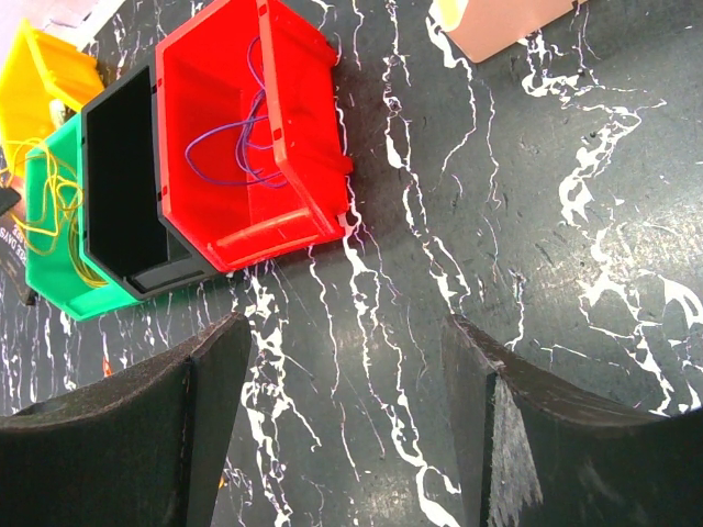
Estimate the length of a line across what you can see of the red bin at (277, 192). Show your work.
True span: about 13.2 cm
Edges: (159, 138), (337, 131)
Span in the image = sqrt((337 - 159)^2 + (138 - 131)^2) = 178 px
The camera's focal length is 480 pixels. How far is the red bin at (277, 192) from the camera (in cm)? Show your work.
Depth = focal length * true span / span in the image = 480 * 13.2 / 178 = 35.6 cm
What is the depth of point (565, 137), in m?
0.266
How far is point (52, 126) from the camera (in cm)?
62.0
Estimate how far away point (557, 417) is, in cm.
6.3
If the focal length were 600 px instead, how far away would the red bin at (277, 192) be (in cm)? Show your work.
Depth = focal length * true span / span in the image = 600 * 13.2 / 178 = 44.5 cm
